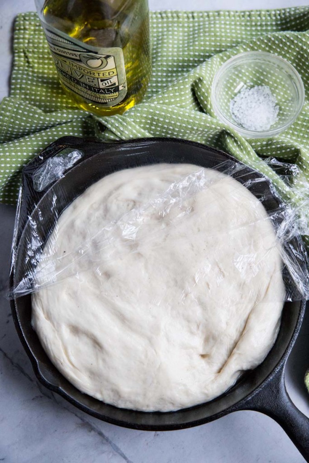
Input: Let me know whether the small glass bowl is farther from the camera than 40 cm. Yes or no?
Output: yes
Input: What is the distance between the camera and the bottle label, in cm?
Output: 57.7 cm
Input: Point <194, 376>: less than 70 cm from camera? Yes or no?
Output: yes
